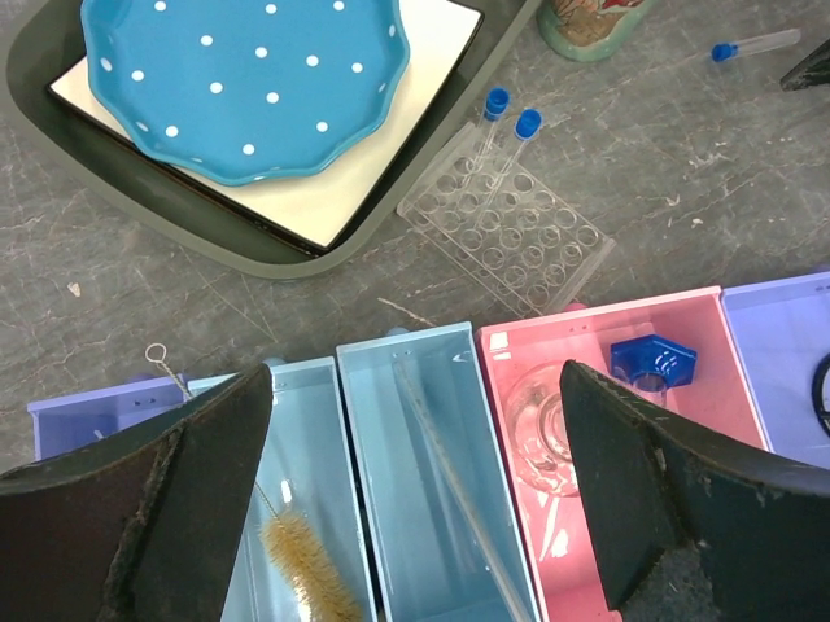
Q1. right or left: gripper position relative to the blue dotted plate @ (240,91) in the photo?
A1. Right.

Q2. For the dark tray @ (42,44) to end up horizontally centred in the image, which way sideways does it need to move?
A2. Right.

Q3. Which side should the blue cap @ (528,123) be moved toward, right or left in this photo, to come in line with the gripper?
A3. Left.

